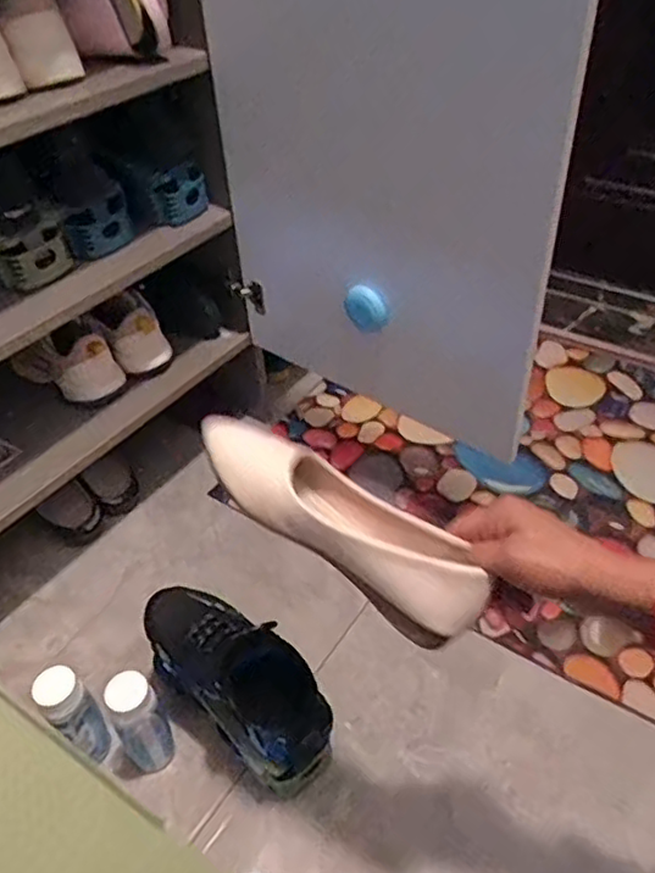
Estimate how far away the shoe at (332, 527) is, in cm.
50.6
